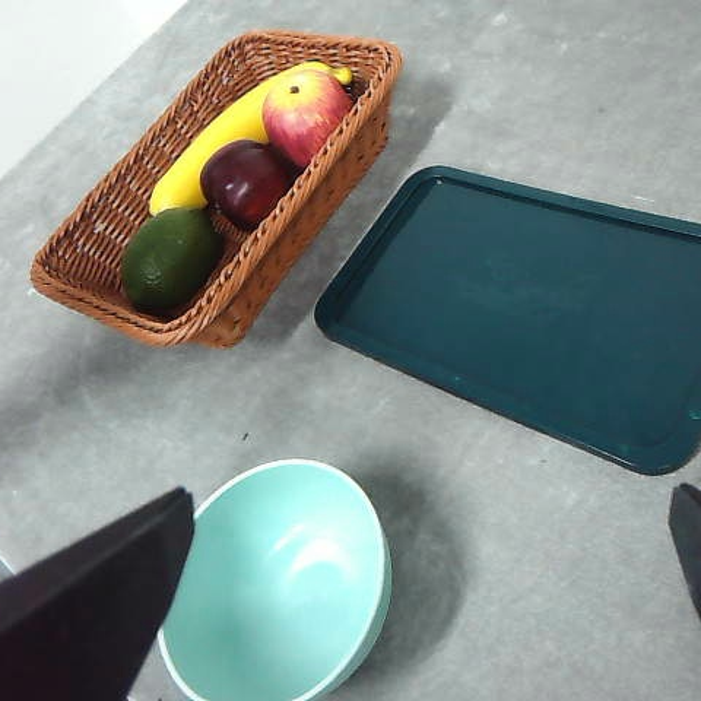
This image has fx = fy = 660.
Determine the vertical component, in the gripper camera image, of the dark purple fruit at x=247, y=178's offset from the gripper's pointing line.
Answer: up: 1.3 centimetres
What is the vertical displacement of the red apple at x=307, y=114 from the gripper axis in the end effector's frame?
Answer: up: 5.7 centimetres
Which of the dark green tray at x=551, y=314 and the avocado at x=171, y=257 has the smaller distance to the fingertips?
Answer: the dark green tray
Estimate the left/right move needed to align the gripper with the dark purple fruit at x=247, y=178.
Answer: left: 13.6 centimetres
How far is the brown wicker basket at x=267, y=221 from the end of the gripper fingers?
Answer: approximately 36.0 centimetres
gripper pushed 69 centimetres where it points... still short of the dark purple fruit at x=247, y=178? Return a boolean.
Answer: false
Before grasping the red apple at x=307, y=114, does the gripper need to go left? Return a boolean.
Answer: true
